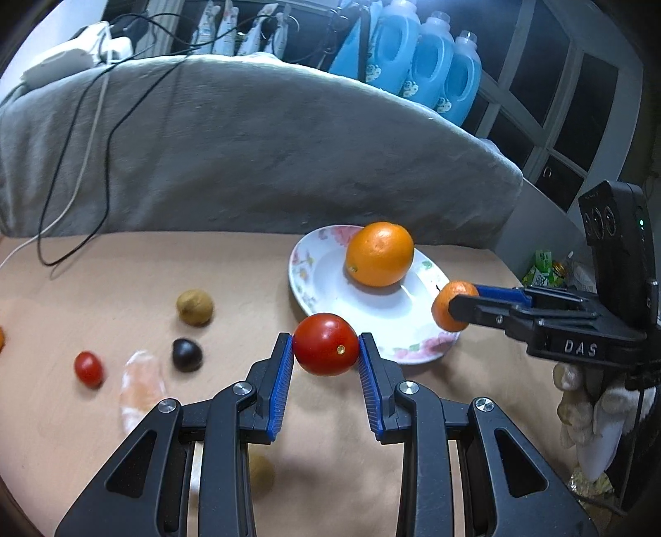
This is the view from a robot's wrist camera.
Would the orange go between two walls 100 millimetres apart? Reply YES or NO.
YES
Give your best guess for how wide the tomato is.
30 millimetres
Farther one, the mandarin or the tomato?
the mandarin
The plate at column 397, row 331 from the tomato at column 325, row 350, distance?
145 millimetres
How far does the camera sit from the orange?
231 millimetres
